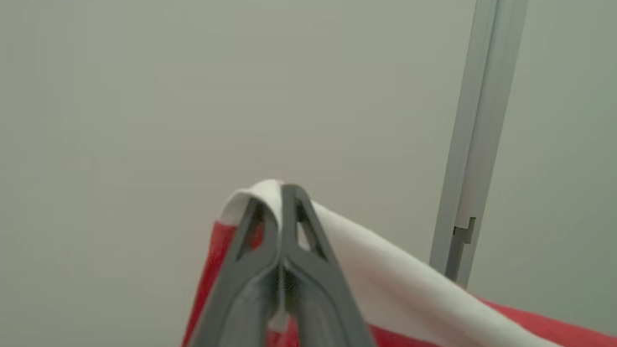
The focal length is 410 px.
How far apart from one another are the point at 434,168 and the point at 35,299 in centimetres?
43.9

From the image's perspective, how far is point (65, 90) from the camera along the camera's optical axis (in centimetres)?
34.5

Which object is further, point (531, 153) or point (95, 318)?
point (531, 153)

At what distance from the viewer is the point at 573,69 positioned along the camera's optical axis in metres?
0.521

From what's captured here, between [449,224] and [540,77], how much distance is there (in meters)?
0.210

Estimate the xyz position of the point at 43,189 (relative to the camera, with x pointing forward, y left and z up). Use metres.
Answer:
(0.356, 0.239, -0.014)

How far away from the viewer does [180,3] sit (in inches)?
14.18

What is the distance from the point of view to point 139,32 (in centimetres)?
35.4

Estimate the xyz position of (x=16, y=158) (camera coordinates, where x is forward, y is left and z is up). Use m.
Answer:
(0.344, 0.256, 0.013)

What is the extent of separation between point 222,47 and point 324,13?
10.7 cm

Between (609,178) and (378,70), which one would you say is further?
(609,178)

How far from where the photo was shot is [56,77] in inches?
13.43

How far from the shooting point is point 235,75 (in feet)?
1.276

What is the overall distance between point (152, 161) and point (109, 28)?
12.3 centimetres

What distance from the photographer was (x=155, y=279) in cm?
40.7

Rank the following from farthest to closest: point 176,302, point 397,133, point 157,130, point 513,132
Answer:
1. point 513,132
2. point 397,133
3. point 176,302
4. point 157,130

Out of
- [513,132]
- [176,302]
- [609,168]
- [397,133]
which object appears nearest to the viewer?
[176,302]

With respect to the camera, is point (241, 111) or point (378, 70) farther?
point (378, 70)

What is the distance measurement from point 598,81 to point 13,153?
667 millimetres

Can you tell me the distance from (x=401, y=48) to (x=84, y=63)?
31.0 centimetres

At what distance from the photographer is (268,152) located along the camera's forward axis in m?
0.416

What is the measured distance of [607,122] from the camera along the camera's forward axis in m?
0.556

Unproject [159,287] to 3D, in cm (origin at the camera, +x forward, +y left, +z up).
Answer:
(41.0, 15.1, -11.6)
